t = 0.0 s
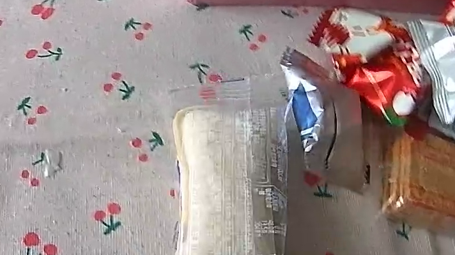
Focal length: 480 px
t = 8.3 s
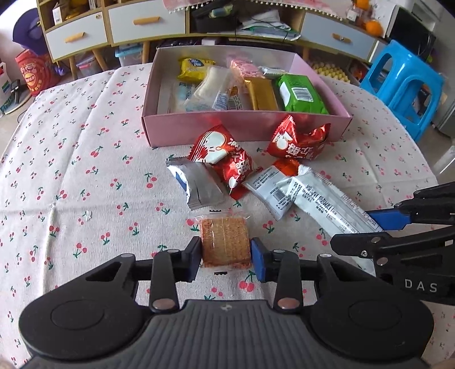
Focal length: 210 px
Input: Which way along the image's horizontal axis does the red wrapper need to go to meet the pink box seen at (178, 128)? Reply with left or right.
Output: Left.
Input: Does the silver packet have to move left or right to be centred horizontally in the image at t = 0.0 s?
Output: Left.
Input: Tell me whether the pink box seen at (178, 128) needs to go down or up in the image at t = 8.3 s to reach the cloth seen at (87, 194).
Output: Down.
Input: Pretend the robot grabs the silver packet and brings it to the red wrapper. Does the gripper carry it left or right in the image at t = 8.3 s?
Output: Right.
